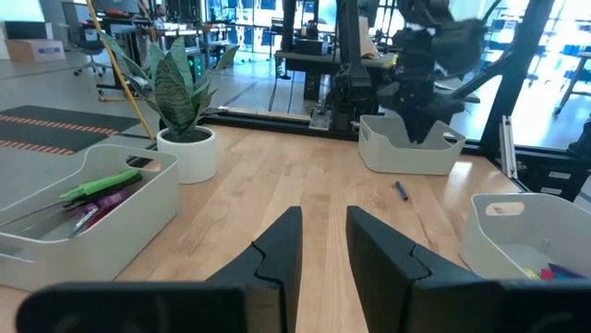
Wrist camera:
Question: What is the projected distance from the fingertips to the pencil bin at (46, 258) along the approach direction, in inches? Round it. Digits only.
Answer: 5

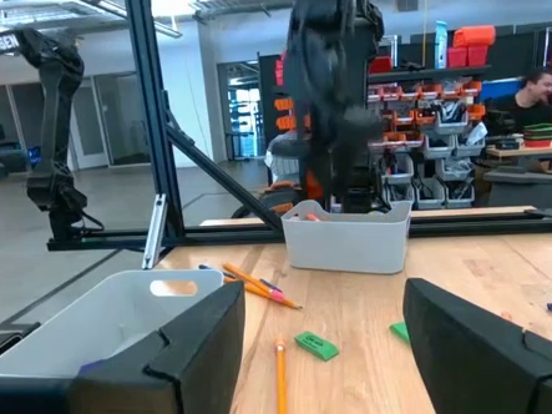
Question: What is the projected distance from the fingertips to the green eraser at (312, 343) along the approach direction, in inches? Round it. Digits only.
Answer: 10

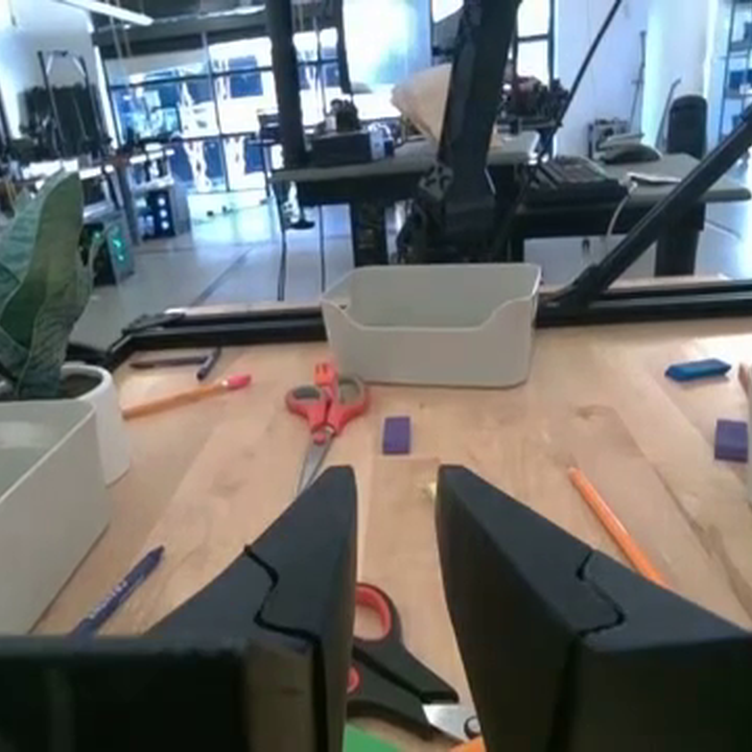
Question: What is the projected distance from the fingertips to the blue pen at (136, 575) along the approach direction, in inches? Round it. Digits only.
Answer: 9

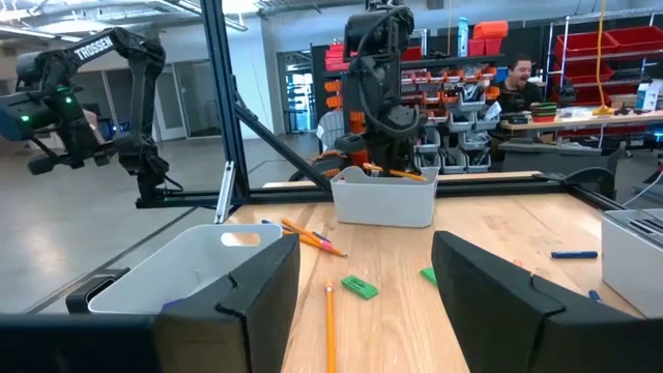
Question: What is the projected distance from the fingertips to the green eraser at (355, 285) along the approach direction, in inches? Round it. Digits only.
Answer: 10

